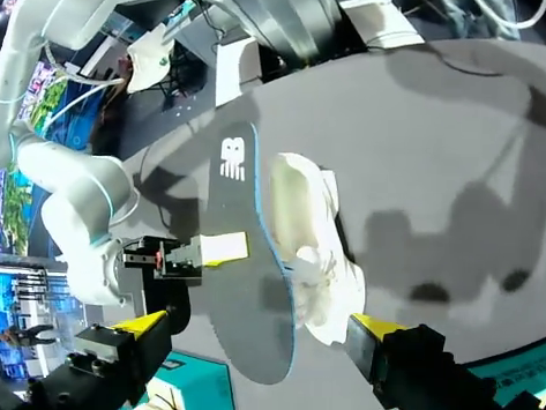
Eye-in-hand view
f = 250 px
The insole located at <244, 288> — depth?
It's about 19.7 cm away.

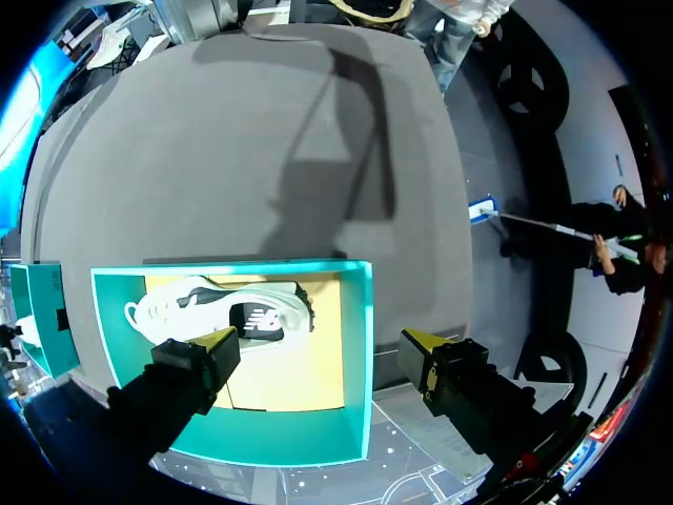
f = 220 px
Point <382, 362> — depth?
It's about 36.6 cm away.

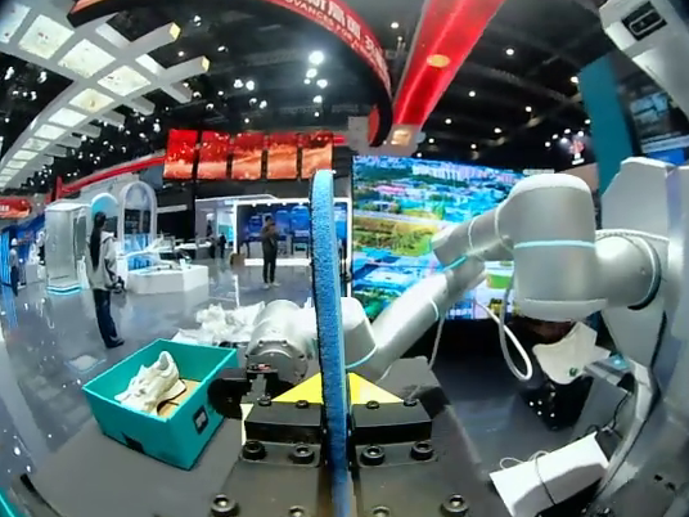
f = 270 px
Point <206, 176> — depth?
It's about 624.4 cm away.

